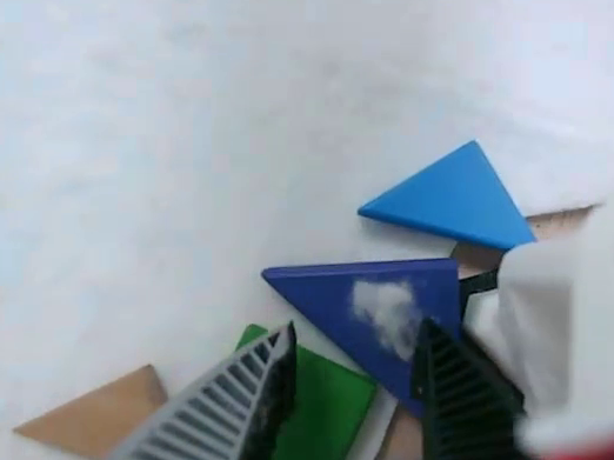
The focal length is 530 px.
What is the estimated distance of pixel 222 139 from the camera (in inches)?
5.90

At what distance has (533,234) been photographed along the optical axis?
0.14m

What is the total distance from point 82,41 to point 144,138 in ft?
0.11

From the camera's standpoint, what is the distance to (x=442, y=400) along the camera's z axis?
97 mm

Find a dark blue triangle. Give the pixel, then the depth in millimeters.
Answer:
(348, 301), 136 millimeters

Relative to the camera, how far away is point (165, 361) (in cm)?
14.5

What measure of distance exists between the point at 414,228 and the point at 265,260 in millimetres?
42

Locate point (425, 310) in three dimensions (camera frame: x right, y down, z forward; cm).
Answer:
(3.0, 2.0, 13.4)

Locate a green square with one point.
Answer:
(319, 418)

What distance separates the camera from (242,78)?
151 millimetres

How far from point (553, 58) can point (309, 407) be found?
0.11 meters

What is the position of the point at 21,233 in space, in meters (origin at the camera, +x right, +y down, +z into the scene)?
(-0.080, 0.001, 0.153)

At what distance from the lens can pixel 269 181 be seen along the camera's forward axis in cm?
14.8

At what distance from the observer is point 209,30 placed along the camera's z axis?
0.15m

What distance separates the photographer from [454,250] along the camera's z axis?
0.470ft

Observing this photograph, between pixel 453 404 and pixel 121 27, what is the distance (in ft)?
0.43
